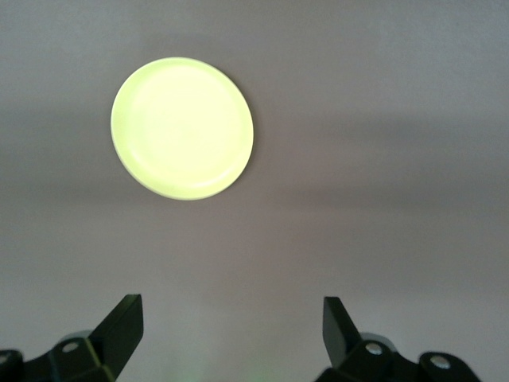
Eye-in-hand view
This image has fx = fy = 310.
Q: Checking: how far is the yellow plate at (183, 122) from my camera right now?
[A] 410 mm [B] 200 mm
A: A
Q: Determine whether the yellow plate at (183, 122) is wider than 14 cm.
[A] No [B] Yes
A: B
